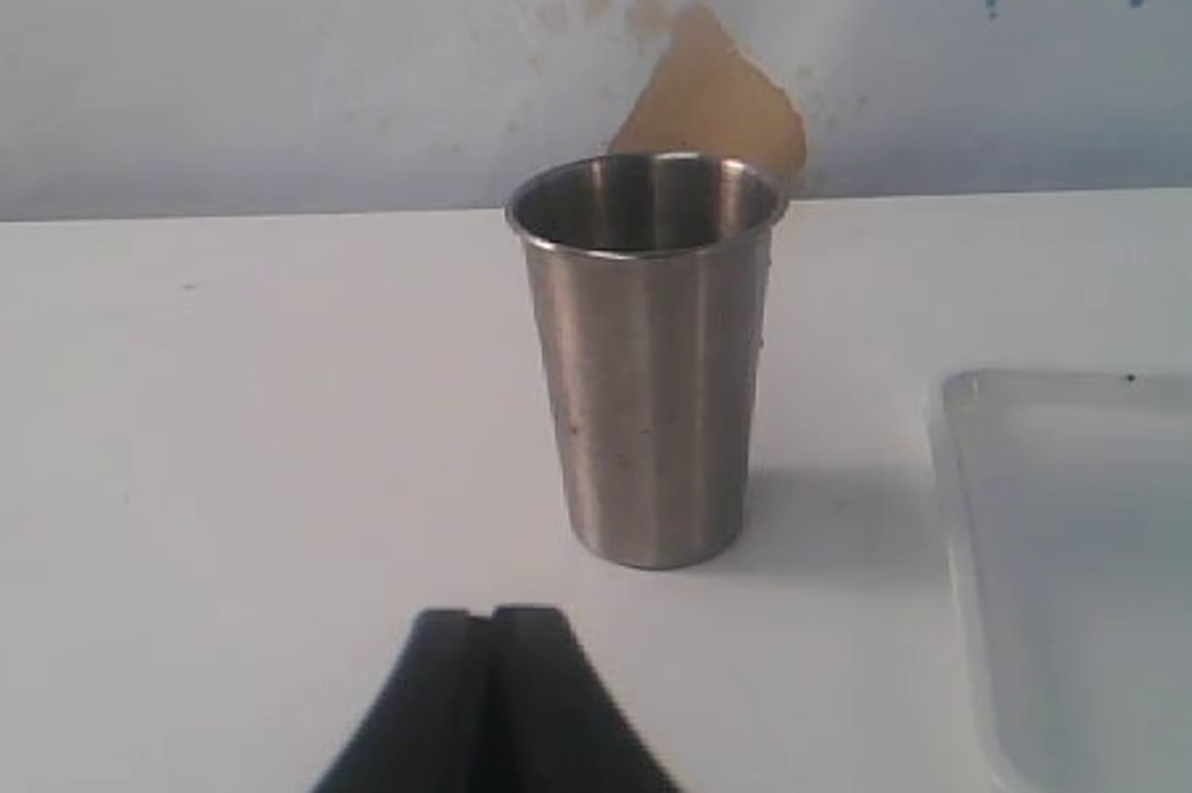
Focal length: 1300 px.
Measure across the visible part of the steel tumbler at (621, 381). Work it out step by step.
Actual size ≈ 13.4 cm
Edge pixels: (597, 554), (653, 153)
Apparent size = √((653 - 597)² + (554 - 153)²) = 405 px
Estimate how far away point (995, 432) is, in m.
0.483
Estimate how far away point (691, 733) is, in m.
0.365
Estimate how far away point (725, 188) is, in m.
0.412
